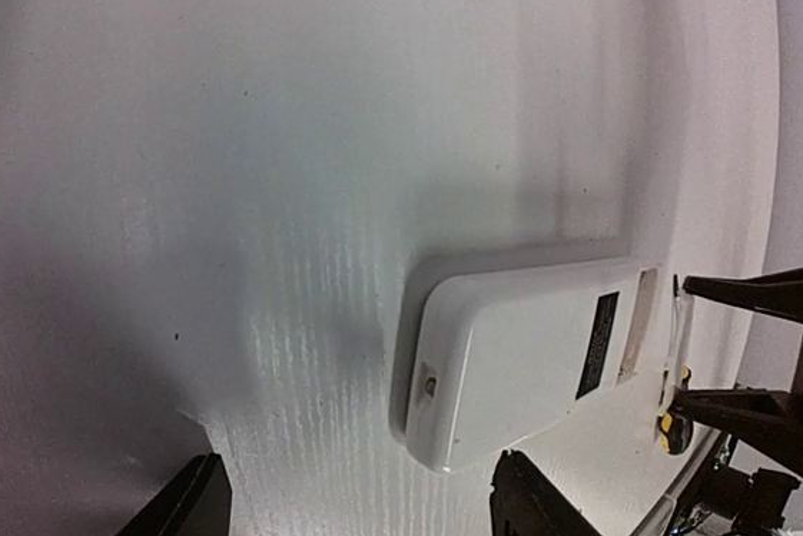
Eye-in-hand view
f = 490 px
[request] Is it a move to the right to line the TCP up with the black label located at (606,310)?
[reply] Yes
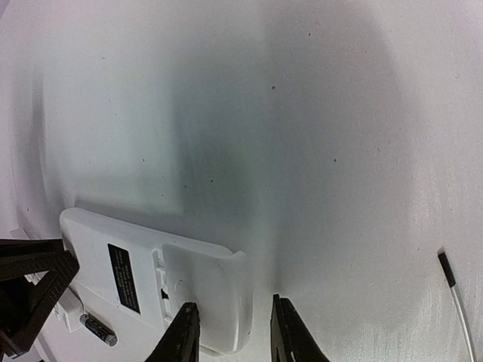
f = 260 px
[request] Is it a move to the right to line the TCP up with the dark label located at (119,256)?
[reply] No
